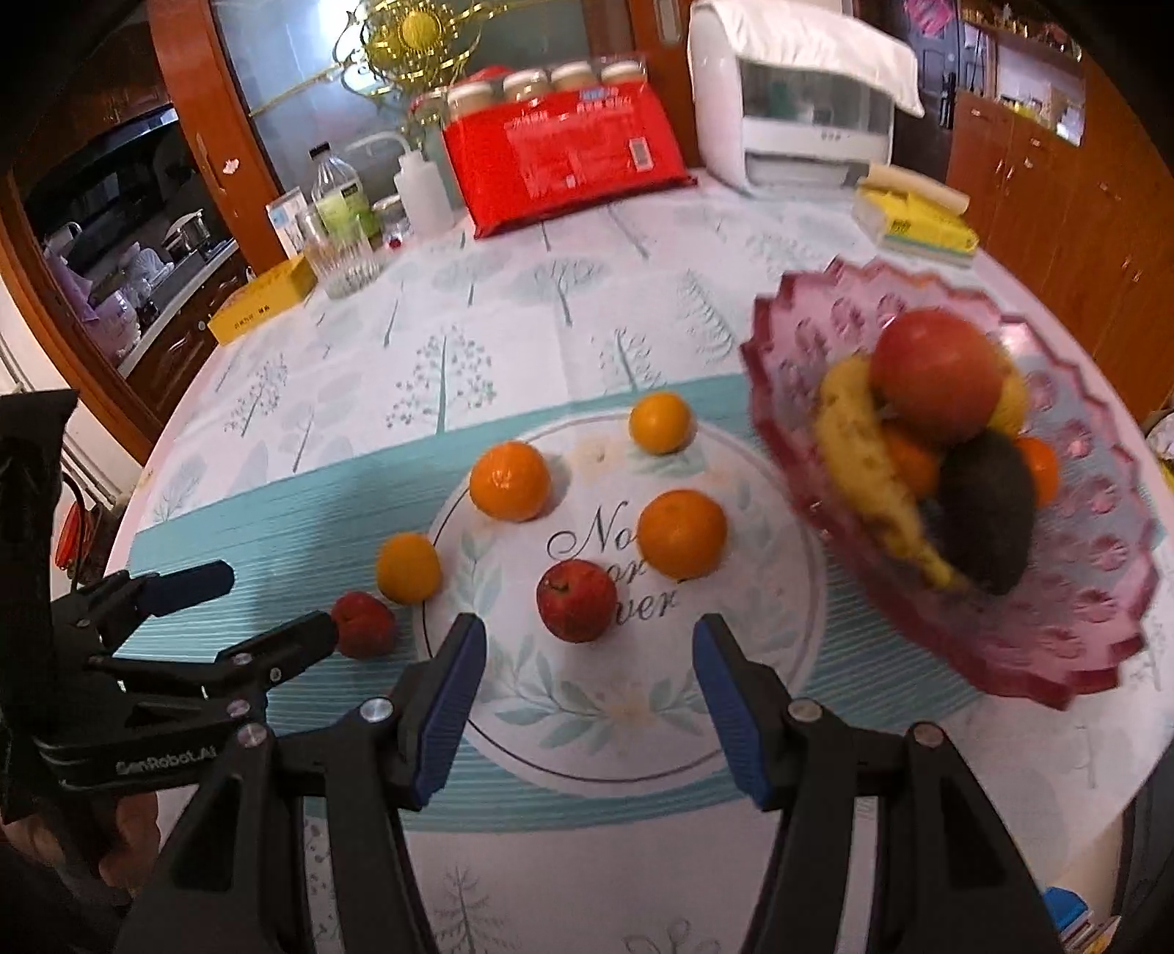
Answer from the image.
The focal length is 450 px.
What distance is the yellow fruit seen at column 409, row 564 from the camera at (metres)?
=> About 0.195 metres.
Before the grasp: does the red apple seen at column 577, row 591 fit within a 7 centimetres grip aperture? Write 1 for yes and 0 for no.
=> 1
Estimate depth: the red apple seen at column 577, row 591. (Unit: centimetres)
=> About 17.7 centimetres.
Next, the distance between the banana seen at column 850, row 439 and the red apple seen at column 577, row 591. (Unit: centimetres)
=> About 12.7 centimetres.
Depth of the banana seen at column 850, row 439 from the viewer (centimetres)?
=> About 15.7 centimetres.
